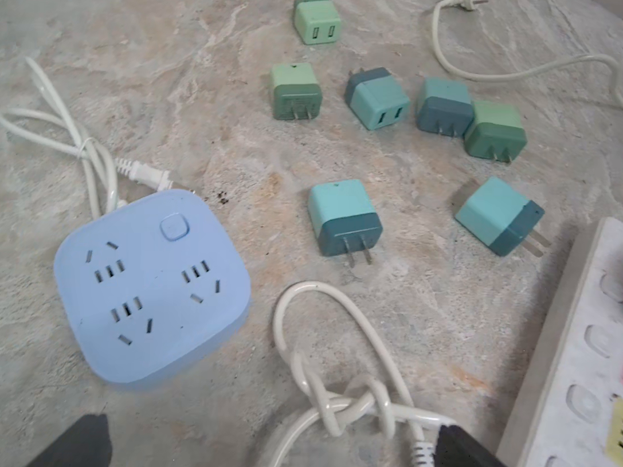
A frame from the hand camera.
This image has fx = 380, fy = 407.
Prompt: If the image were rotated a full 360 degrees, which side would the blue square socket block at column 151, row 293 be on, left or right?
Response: Left.

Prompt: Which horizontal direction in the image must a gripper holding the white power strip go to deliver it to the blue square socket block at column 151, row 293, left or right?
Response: Left.

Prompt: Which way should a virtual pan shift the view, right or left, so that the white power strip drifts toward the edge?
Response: Left.

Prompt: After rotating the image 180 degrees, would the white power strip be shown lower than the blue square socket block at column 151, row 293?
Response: No.

